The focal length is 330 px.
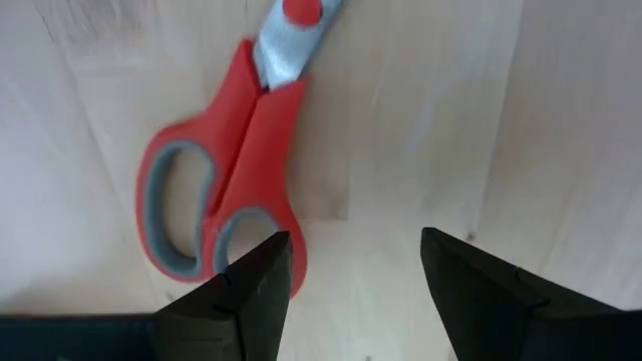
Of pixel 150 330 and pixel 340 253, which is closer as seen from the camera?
pixel 150 330

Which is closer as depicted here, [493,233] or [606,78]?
[606,78]

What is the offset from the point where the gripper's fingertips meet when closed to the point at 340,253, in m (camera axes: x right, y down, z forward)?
(-0.003, 0.008, 0.018)

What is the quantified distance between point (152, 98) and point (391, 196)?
0.086m

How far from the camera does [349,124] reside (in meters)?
0.103

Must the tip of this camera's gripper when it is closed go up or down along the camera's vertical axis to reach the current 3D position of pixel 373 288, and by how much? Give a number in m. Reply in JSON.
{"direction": "down", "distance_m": 0.024}

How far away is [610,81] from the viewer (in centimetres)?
8.8

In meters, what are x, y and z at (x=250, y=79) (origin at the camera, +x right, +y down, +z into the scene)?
(-0.021, -0.030, 0.092)

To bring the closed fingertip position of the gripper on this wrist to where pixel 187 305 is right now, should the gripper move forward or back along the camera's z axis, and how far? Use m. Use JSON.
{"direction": "back", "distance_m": 0.049}

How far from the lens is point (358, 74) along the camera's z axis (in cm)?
9.5

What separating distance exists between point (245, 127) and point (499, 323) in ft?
0.265

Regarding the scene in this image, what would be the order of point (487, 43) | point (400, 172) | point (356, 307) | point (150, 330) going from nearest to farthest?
point (150, 330)
point (487, 43)
point (400, 172)
point (356, 307)

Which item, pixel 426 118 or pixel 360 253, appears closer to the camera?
pixel 426 118

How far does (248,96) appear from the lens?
0.094 m

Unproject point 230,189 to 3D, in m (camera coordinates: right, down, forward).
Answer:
(-0.029, 0.002, 0.102)

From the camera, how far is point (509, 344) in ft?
0.209

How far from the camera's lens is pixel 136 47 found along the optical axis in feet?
0.324

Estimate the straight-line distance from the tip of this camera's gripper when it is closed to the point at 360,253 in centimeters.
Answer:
1.9

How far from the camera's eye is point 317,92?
3.89 inches

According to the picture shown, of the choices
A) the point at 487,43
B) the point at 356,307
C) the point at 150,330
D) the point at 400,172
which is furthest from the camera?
the point at 356,307

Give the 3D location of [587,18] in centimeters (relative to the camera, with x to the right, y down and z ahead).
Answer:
(6.8, -4.2, 8.2)

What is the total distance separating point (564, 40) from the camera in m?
0.085

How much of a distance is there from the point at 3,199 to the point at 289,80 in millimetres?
135

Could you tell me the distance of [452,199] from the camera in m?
0.111

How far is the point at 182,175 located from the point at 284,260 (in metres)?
0.051

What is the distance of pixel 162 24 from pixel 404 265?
4.57 inches

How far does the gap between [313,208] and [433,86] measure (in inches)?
2.24
